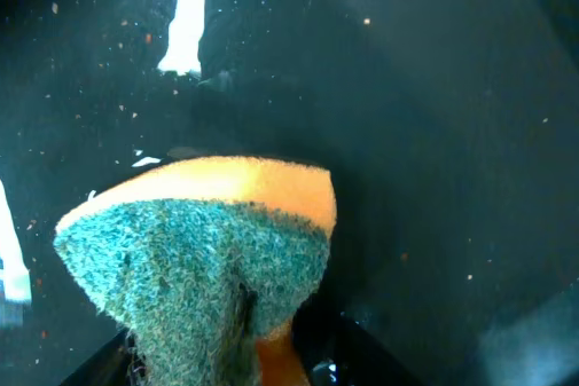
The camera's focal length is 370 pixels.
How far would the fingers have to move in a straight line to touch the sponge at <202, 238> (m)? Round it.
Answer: 0.04
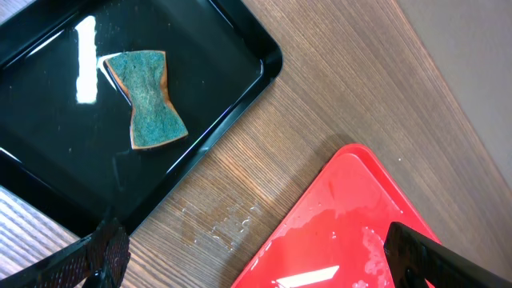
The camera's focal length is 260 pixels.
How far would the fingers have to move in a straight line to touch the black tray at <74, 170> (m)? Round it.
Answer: 0.23
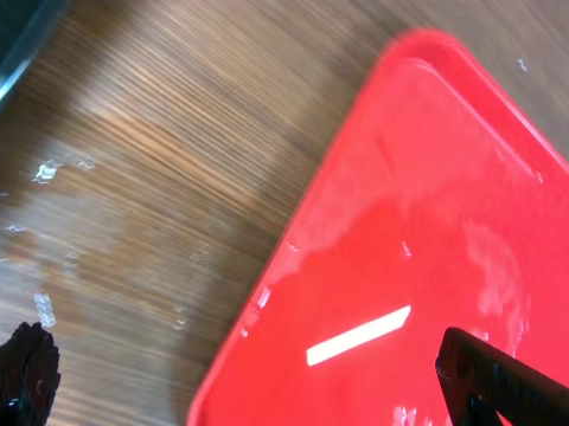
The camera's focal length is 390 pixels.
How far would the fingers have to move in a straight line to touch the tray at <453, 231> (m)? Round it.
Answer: 0.23
